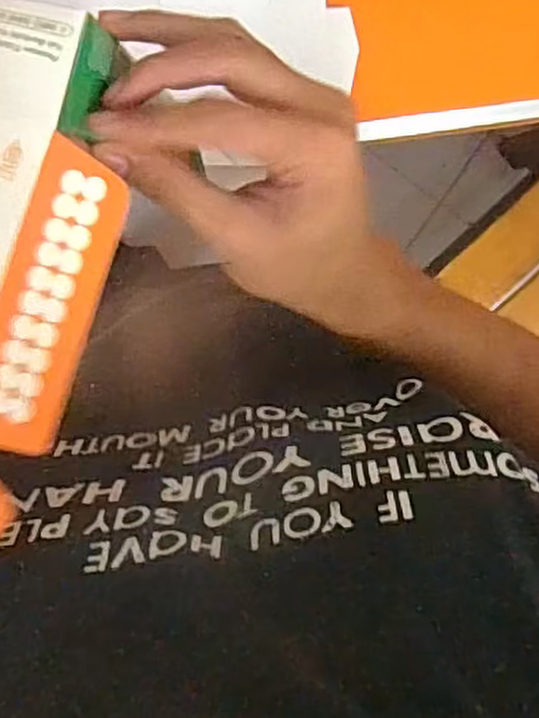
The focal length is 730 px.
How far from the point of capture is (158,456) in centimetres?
30.5

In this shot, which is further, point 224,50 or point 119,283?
point 119,283

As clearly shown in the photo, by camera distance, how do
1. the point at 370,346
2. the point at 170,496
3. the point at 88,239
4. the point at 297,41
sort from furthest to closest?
the point at 297,41 > the point at 370,346 > the point at 170,496 > the point at 88,239

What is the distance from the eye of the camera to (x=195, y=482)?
0.940ft

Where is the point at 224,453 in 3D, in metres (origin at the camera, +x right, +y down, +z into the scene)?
(-0.018, 0.036, 0.298)

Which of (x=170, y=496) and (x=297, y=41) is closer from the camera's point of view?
(x=170, y=496)

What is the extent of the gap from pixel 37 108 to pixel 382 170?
4.594ft

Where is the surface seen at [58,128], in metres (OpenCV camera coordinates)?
(-0.072, -0.078, 0.241)

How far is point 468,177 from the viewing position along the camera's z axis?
4.835 ft

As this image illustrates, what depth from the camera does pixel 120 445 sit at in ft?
1.043

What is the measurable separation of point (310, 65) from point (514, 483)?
1.469ft

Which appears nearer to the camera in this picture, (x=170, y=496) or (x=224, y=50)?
(x=224, y=50)

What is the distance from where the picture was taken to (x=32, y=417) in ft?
0.795

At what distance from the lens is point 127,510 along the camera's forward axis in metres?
0.270

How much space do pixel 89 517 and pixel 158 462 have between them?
4.0 cm

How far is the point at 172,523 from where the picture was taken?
0.262 meters

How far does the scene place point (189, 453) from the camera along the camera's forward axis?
0.997ft

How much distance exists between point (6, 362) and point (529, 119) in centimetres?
60.1

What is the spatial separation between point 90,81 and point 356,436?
0.536 ft

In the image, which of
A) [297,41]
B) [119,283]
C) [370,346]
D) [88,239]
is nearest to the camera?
[88,239]

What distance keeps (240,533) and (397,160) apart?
141.5 cm

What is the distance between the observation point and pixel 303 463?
275mm

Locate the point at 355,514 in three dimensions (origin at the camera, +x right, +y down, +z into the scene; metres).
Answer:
(0.028, 0.050, 0.249)
